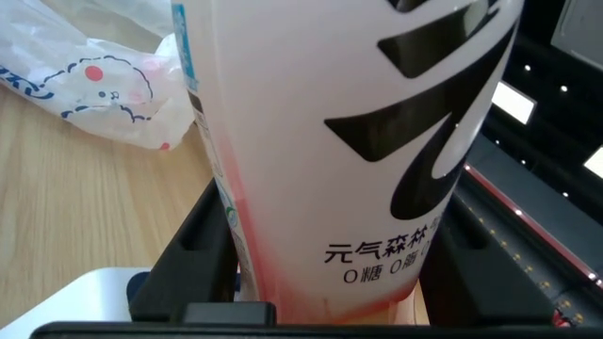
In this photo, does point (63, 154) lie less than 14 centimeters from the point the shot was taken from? No
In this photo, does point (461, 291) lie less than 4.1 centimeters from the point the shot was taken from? No
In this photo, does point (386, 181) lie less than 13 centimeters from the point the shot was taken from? Yes
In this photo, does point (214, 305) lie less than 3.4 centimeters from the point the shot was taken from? No
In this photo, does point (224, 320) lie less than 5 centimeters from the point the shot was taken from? No
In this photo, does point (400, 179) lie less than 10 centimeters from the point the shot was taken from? Yes
